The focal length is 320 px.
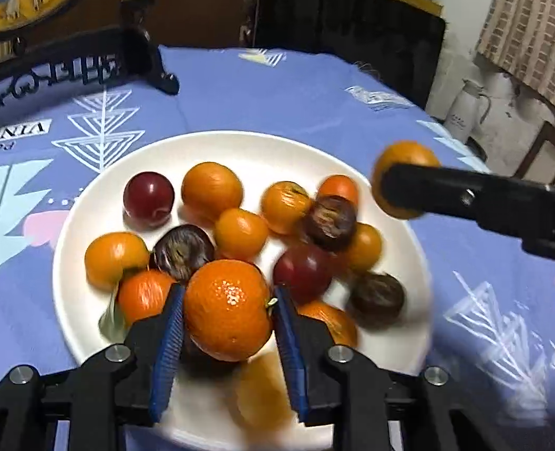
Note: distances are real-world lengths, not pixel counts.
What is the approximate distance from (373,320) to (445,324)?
0.086 metres

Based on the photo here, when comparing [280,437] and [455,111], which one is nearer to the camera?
[280,437]

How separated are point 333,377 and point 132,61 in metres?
0.479

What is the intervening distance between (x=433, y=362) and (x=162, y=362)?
21.1cm

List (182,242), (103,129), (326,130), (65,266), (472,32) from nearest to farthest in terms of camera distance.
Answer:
(65,266) < (182,242) < (103,129) < (326,130) < (472,32)

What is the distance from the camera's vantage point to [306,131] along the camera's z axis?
391mm

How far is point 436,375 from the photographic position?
0.071 metres

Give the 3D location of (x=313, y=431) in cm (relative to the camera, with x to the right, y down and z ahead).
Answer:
(2.1, 10.1, 13.5)

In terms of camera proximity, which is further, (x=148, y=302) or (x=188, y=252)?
(x=188, y=252)

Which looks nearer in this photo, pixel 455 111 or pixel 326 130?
pixel 326 130

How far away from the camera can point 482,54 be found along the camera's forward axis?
46.04 inches

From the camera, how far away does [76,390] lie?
0.056 meters

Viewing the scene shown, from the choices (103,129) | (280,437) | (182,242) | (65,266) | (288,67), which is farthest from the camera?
(288,67)

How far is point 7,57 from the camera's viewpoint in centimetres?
23.4

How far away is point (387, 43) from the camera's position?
3.961 ft

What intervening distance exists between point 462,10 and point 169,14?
1.392 meters

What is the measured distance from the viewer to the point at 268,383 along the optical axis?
13.4 centimetres

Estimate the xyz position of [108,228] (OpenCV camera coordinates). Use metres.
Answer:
(-0.117, 0.003, 0.204)

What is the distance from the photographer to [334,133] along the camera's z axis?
1.311 feet

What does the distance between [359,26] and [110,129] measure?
1.186m

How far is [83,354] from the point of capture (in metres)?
0.129

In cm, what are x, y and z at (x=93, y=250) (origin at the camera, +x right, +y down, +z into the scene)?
(-10.6, 1.6, 16.6)

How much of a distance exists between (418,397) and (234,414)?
0.349ft
